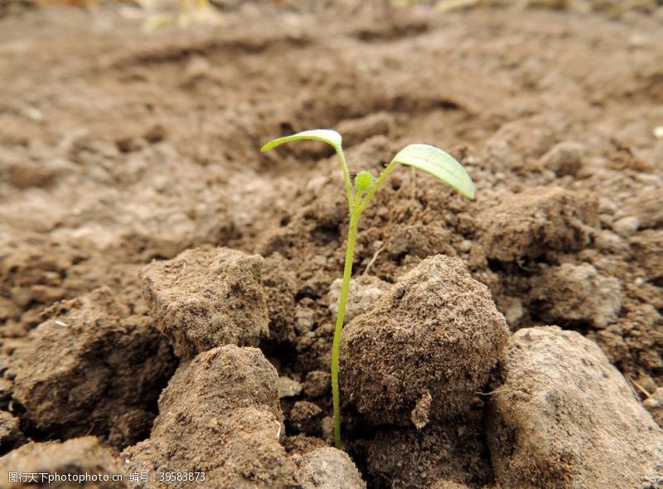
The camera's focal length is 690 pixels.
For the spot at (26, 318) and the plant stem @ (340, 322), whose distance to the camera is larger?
spot at (26, 318)

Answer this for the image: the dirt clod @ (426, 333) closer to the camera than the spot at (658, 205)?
Yes.

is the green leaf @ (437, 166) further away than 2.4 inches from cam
Yes.

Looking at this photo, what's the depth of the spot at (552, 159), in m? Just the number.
0.176

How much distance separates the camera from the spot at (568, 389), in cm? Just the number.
12.0

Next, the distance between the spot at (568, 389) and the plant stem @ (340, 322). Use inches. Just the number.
1.6

